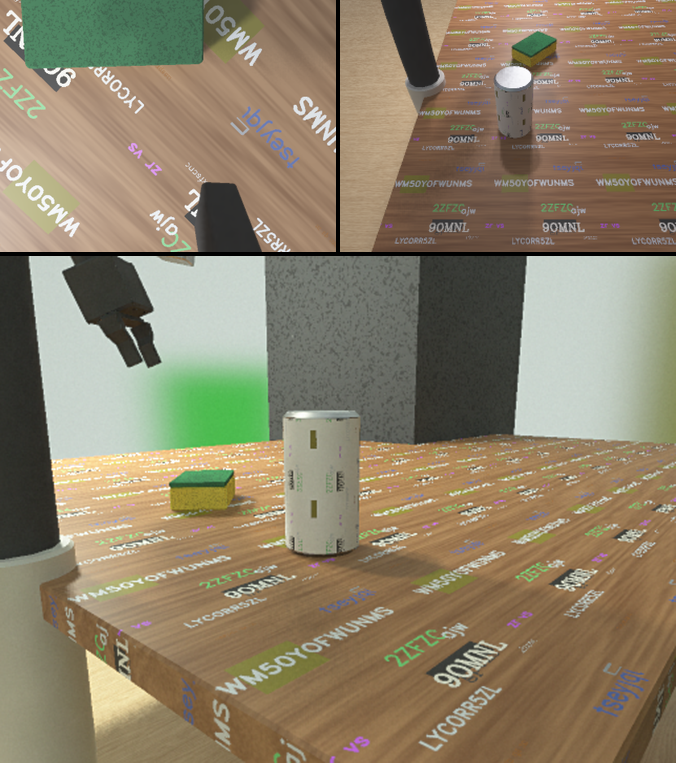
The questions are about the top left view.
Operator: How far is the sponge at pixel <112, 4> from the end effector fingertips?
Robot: 149 millimeters in a straight line.
